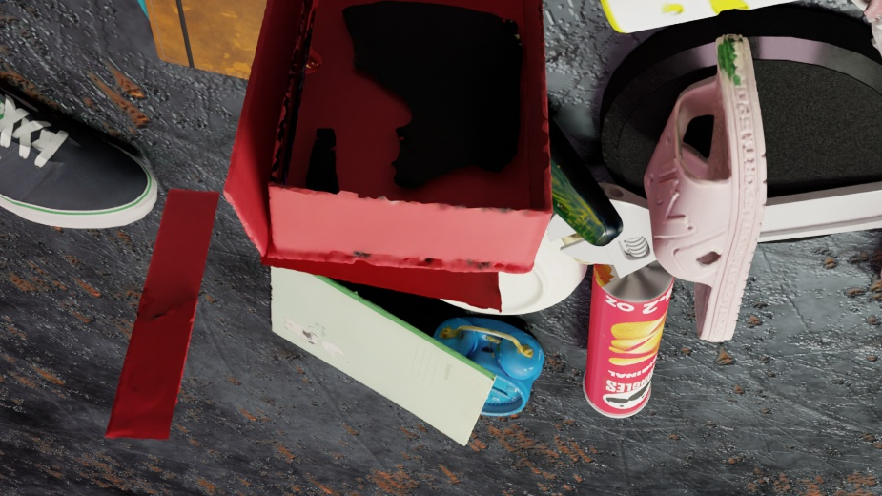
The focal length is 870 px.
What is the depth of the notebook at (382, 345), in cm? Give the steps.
Opposite edges: (271, 285), (480, 412)
Real size across the view ≈ 25.1 cm
Size in the image = √((480 − 271)² + (412 − 285)²) = 245 px
Distance from the camera = focal length × real size / size in the image = 870 × 25.1 / 245 = 89.1 cm
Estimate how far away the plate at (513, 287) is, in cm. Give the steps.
Opposite edges: (455, 306), (563, 236)
Real size across the view ≈ 11.5 cm
Size in the image = √((563 − 455)² + (306 − 236)²) = 129 px
Distance from the camera = focal length × real size / size in the image = 870 × 11.5 / 129 = 77.6 cm
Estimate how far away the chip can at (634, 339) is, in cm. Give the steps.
Opposite edges: (638, 269), (627, 417)
Real size across the view ≈ 13.7 cm
Size in the image = √((638 − 627)² + (417 − 269)²) = 148 px
Distance from the camera = focal length × real size / size in the image = 870 × 13.7 / 148 = 80.5 cm
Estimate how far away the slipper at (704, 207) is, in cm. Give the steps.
Opposite edges: (721, 35), (719, 343)
Real size across the view ≈ 19.5 cm
Size in the image = √((721 − 719)² + (343 − 35)²) = 308 px
Distance from the camera = focal length × real size / size in the image = 870 × 19.5 / 308 = 55.1 cm
